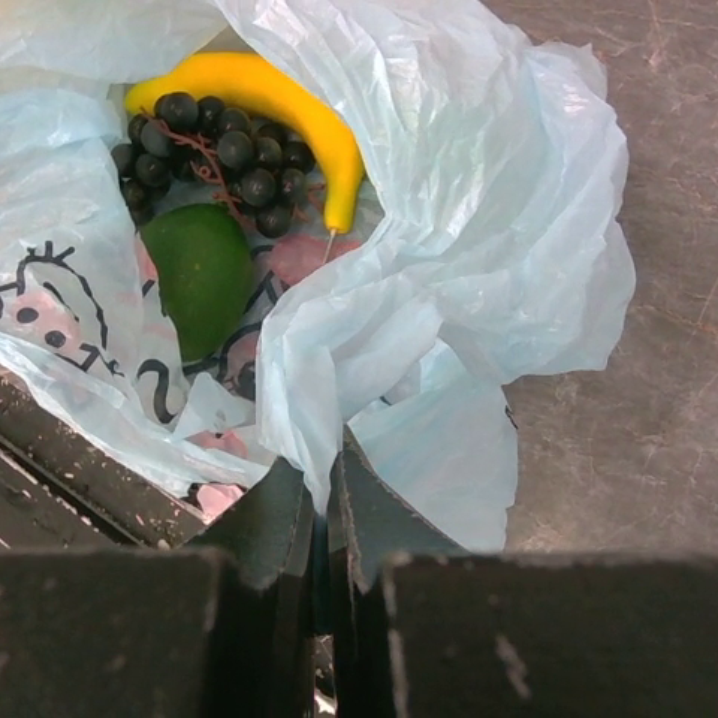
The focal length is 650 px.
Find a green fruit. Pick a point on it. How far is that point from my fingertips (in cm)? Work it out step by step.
Where the fingertips would meet: at (324, 435), depth: about 14.9 cm
Green fruit: at (193, 238), depth: about 31.9 cm
Ahead = object depth - fingertip depth = 31.9 - 14.9 = 17.0 cm
Right of the fingertips: about -6.6 cm
Down from the fingertips: about -7.8 cm
Total distance = sqrt(ahead^2 + right^2 + down^2) = sqrt(17.0^2 + (-6.6)^2 + (-7.8)^2) = 19.8 cm
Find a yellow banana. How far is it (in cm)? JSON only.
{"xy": [232, 75], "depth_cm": 34.2}
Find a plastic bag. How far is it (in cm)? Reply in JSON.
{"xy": [17, 262], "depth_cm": 22.7}
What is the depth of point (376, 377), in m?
0.151
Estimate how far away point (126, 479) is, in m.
0.359
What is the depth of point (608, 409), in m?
0.308
